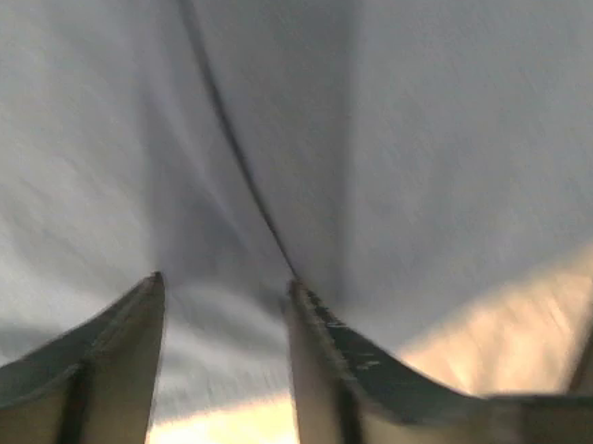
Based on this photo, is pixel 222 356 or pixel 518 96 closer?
pixel 518 96

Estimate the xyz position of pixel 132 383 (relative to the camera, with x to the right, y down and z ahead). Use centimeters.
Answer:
(-3.3, 3.2, 10.4)

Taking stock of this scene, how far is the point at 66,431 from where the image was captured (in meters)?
0.07

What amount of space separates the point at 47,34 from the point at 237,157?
5.4 centimetres

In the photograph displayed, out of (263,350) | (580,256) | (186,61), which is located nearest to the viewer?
(186,61)

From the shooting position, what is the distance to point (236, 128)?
0.436ft

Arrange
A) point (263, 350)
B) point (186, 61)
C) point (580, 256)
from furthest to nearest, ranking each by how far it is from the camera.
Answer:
point (263, 350) → point (580, 256) → point (186, 61)

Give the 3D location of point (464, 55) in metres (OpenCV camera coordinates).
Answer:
(0.037, -0.037, 0.123)

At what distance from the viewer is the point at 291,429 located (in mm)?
194

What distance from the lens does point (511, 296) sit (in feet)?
0.52

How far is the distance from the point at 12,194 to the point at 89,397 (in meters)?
0.09

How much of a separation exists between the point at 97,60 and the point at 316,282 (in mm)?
85

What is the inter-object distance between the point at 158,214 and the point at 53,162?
0.103 feet

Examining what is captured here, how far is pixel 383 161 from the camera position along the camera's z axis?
137mm

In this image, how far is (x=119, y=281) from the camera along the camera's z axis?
0.16 meters

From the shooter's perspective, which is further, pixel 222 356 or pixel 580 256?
pixel 222 356

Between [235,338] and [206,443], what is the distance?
0.06 metres

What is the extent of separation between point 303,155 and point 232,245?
3.4 cm

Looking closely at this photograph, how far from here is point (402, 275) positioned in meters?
0.16

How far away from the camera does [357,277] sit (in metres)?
0.16

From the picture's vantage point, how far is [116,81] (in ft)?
0.42

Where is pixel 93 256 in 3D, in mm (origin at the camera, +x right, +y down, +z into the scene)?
(-61, 10, 155)

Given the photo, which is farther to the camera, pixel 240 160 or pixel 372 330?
pixel 372 330
